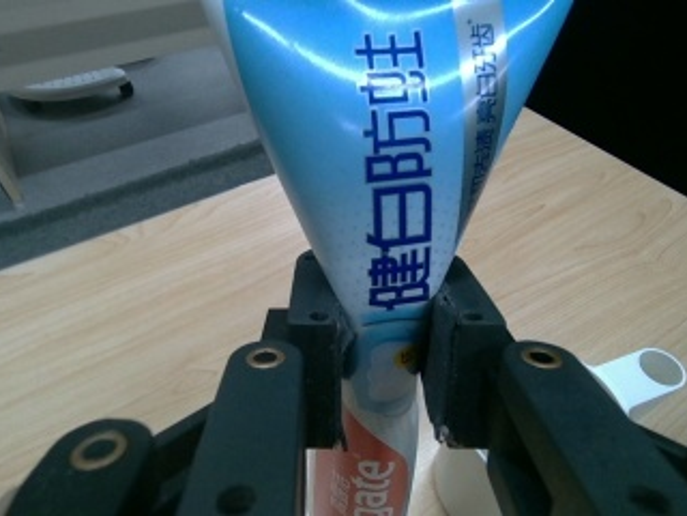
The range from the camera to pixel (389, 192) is 2.9 inches.
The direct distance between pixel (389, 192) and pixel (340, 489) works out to 3.1 inches.
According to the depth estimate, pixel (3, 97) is 70.4 inches from the camera.
